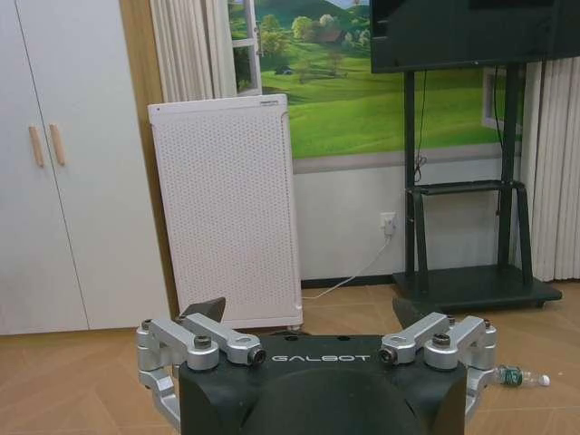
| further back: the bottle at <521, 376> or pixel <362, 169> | Pixel <362, 169>. |
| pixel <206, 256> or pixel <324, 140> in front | Pixel <206, 256>. |
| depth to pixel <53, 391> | 1.4 m. |
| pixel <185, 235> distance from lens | 1.5 m. |
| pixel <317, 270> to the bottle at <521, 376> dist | 1.1 m. |
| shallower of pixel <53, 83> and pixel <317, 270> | Pixel <53, 83>. |
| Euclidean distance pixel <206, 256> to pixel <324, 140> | 0.9 m. |
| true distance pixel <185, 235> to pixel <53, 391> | 0.8 m. |
